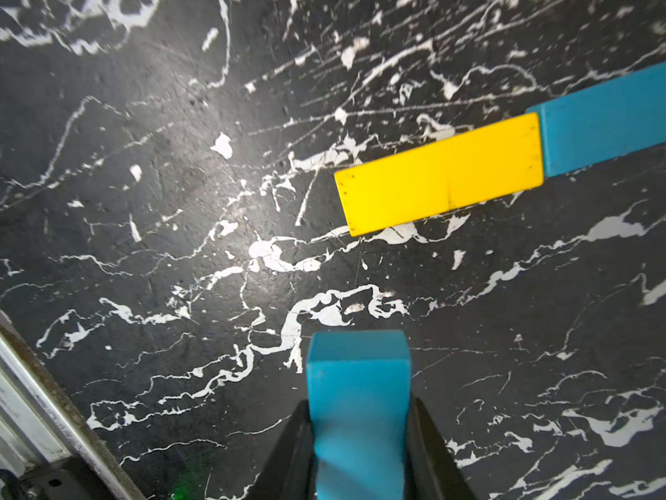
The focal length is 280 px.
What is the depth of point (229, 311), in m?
0.170
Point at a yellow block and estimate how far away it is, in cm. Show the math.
Position in the image: (485, 163)
Endpoints: (342, 203), (541, 147)
Span in pixels = sqrt((541 - 342)**2 + (203 - 147)**2) = 207 px
True span ~ 9.1 cm
Distance = focal length * true span / span in pixels = 280 * 9.1 / 207 = 12.3 cm
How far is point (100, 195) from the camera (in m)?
0.154
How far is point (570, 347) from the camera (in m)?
0.164
